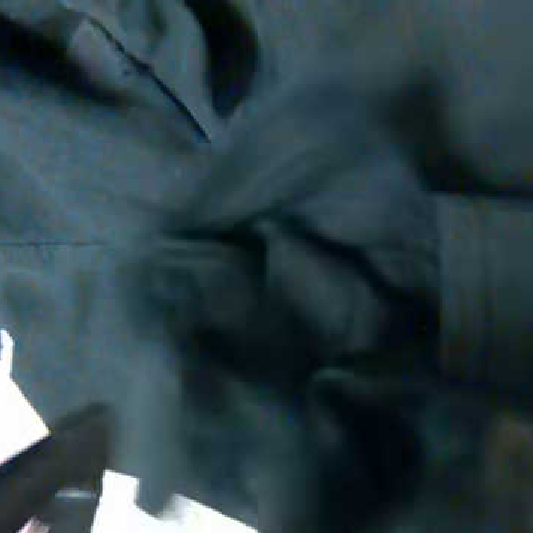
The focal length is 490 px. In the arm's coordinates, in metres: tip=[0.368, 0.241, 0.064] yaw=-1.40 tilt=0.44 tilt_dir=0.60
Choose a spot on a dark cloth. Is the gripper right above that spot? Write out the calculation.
Dark cloth: pixel (321, 256)
Where the gripper would land: (332, 380)
Error right in the image ≈ -0.005 m
Error up in the image ≈ 0.036 m
Image right, in the arm's axes = (cos(yaw), sin(yaw)) = (cos(-1.40), sin(-1.40)) = (0.170, -0.985)
Image up, in the arm's axes = (-sin(yaw), cos(yaw)) = (0.985, 0.170)
Move = error right · image right + error up · image up = -0.005 · (0.170, -0.985) + 0.036 · (0.985, 0.170) = (0.035, 0.011) m
New position = tip + move = (0.368, 0.241) + (0.035, 0.011) = (0.403, 0.252) m
Distance to move = √(0.035² + 0.011²) = 0.037 m
Lined up (within 0.02 m)? 0.037 ≥ 0.02, so no
